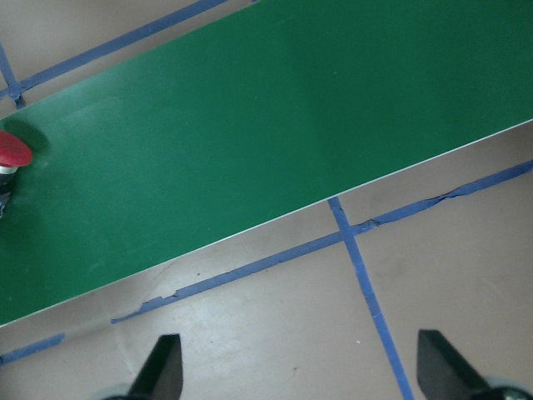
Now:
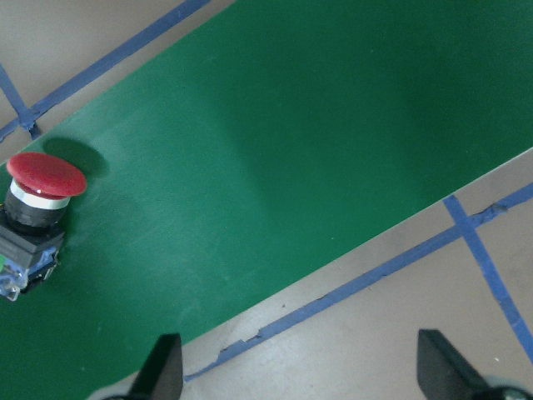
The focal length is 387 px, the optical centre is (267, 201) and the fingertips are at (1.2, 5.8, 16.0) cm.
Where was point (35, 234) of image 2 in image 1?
out of view
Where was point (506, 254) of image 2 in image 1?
[375, 260]
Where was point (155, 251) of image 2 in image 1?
[78, 218]
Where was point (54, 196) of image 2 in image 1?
[5, 164]
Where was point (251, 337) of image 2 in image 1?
[169, 295]
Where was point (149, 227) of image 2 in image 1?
[76, 199]
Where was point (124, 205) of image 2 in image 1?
[59, 179]
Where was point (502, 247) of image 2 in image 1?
[373, 253]
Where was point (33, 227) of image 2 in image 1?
out of view
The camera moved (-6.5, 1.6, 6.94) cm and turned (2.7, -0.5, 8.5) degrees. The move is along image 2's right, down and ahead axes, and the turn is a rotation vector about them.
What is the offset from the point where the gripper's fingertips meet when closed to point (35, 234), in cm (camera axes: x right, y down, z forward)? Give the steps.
Same point in image 1: out of view, so can't triangulate
Estimated depth ≈ 22.5 cm
Right of the camera = (x − centre x) × depth / focal length = (35 − 267) × 22.5 / 387 = -13.5 cm
Down from the camera = (y − centre y) × depth / focal length = (234 − 201) × 22.5 / 387 = 1.9 cm
Offset = (right, down, depth) − fingertips = (-13.5, 1.9, 22.5) − (1.2, 5.8, 16.0) = (-14.7, -3.9, 6.5) cm
Between the fingers? no
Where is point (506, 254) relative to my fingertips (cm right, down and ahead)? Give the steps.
Same point in image 1: (375, 260)
Lens distortion: small
With the camera's turn undone = (375, 260) rotated by (-2.7, 0.5, -8.5) degrees = (388, 262)
Shift in x = 388 − 506 = -118 px
Pixels from centre = 388 − 267 = 121 px
Depth = (focal length × move right − pixels from centre × move ahead) / shift = (387 × (-6.5) − 121 × 6.94) / (-118) = (-2515.5 − 839.74) / (-118) = -3355.24 / (-118) = 28.4 cm
Right of the camera = (x − centre x) × depth / focal length = (506 − 267) × 28.4 / 387 = 17.5 cm
Down from the camera = (y − centre y) × depth / focal length = (254 − 201) × 28.4 / 387 = 3.9 cm
Offset = (right, down, depth) − fingertips = (17.5, 3.9, 28.4) − (1.2, 5.8, 16.0) = (16.3, -1.9, 12.4) cm
Between the fingers? no
